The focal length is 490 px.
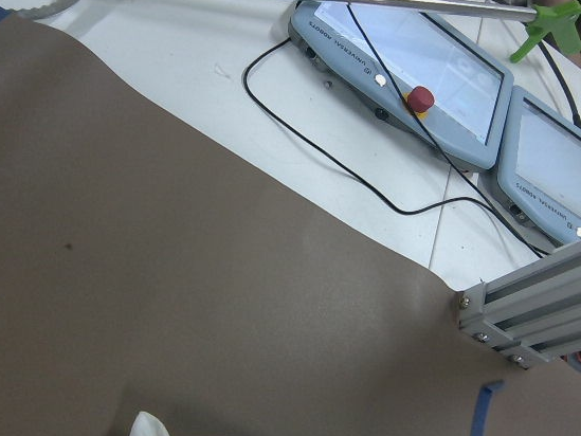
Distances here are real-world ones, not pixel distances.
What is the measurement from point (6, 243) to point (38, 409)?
0.08m

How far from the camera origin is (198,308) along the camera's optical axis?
276 millimetres

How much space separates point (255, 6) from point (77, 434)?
1.681ft

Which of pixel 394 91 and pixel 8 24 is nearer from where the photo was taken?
pixel 8 24

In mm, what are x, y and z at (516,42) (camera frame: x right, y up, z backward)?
(382, 296, -848)

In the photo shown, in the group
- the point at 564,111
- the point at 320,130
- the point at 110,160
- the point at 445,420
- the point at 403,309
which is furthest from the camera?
the point at 564,111

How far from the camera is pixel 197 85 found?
49.6 cm

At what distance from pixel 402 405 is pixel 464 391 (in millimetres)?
54

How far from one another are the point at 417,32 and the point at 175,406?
571 mm

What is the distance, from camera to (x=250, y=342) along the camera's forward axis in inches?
11.04

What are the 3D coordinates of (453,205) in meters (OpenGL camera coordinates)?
(0.191, 0.014, -0.583)

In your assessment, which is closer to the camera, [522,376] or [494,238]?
[522,376]

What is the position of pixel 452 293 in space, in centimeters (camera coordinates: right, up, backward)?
(12.0, -5.6, -36.7)

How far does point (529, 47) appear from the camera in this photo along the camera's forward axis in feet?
2.50

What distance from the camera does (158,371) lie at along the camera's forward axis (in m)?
0.25

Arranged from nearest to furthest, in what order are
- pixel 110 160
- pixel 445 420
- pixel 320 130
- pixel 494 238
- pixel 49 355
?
pixel 49 355 < pixel 110 160 < pixel 445 420 < pixel 320 130 < pixel 494 238

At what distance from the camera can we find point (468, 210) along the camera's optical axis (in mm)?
591

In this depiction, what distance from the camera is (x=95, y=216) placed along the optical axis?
27.4cm

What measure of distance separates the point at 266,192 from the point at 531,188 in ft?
1.37

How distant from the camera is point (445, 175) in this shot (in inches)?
23.68

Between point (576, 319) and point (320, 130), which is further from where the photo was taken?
point (320, 130)

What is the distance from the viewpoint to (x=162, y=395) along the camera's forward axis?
0.25 metres

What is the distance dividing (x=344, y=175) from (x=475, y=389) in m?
0.26
